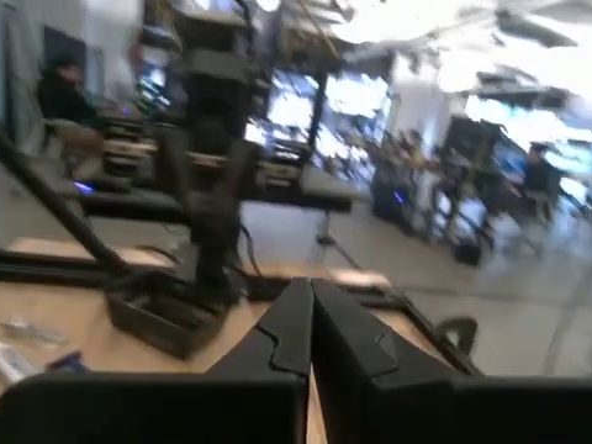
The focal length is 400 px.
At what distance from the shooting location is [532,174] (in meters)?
4.410

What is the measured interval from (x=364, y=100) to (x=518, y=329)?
8.911 ft

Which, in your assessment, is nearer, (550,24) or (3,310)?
(3,310)

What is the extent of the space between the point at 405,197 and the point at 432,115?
936 millimetres

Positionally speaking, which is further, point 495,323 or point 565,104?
point 565,104

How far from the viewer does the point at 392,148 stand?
176.42 inches

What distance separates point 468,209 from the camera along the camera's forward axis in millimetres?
4513

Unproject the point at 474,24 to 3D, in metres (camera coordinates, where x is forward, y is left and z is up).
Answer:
(4.207, -1.837, 2.047)

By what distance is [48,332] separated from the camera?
1.583 feet

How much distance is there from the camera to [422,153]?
14.658ft

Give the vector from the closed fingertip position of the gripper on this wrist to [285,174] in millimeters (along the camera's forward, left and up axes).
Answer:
(282, 16, 65)

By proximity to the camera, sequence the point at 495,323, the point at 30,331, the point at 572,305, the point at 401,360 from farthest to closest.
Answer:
the point at 572,305
the point at 495,323
the point at 30,331
the point at 401,360

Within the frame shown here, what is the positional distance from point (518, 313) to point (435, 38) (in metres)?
2.879

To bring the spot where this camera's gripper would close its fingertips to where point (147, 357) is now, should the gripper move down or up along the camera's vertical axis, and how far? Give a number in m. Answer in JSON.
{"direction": "down", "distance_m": 0.149}

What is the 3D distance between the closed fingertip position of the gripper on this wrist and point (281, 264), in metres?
0.752

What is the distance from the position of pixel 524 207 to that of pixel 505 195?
253mm

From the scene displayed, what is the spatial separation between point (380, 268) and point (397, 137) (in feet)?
5.629

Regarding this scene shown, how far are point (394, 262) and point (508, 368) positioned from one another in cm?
152.5

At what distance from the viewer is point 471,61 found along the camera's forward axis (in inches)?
168.81

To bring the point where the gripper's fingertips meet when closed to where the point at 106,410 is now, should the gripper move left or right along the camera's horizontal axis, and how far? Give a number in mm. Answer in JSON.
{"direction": "left", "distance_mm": 22}

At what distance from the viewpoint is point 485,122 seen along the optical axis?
14.319 ft

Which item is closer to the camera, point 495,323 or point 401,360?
point 401,360

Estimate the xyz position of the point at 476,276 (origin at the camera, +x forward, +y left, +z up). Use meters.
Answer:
(3.735, -1.651, -0.505)

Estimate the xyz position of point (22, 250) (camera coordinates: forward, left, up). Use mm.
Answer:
(656, 466, -50)

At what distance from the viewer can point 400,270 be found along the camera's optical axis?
3.516m

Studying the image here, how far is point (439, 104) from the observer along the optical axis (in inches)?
172.74

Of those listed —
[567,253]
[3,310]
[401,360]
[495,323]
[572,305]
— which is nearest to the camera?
[401,360]
